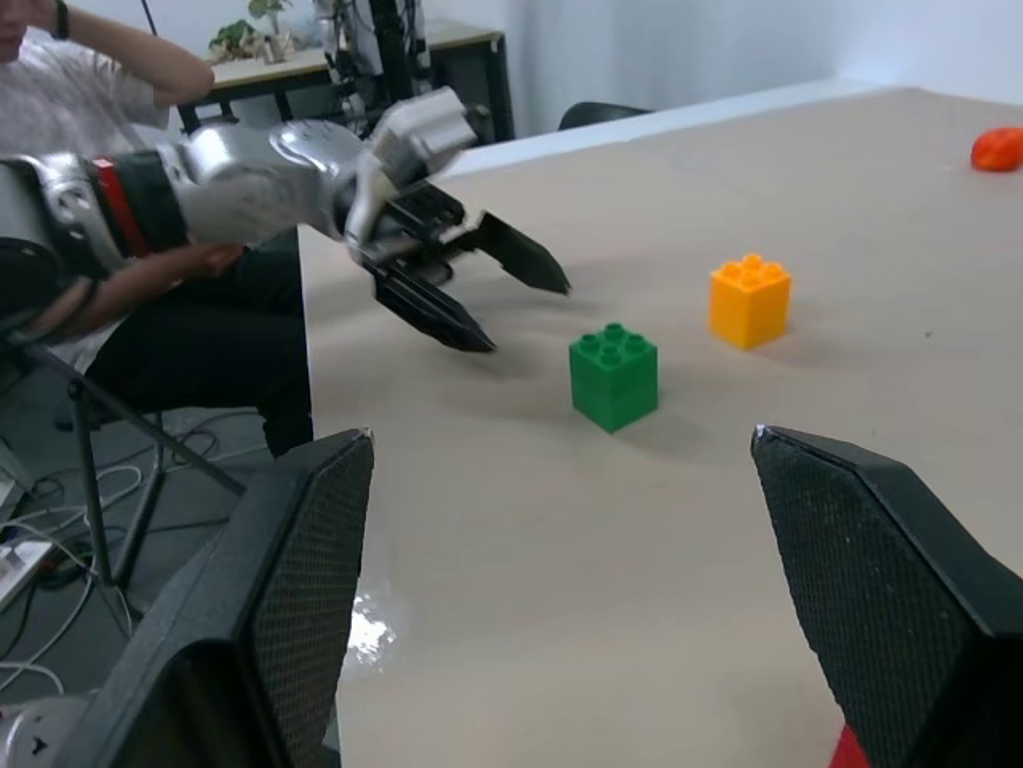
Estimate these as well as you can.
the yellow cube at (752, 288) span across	40 millimeters
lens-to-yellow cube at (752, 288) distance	324 millimeters
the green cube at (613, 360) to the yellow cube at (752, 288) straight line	99 millimeters
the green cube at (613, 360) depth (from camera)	279 millimeters
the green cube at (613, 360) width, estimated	39 millimeters
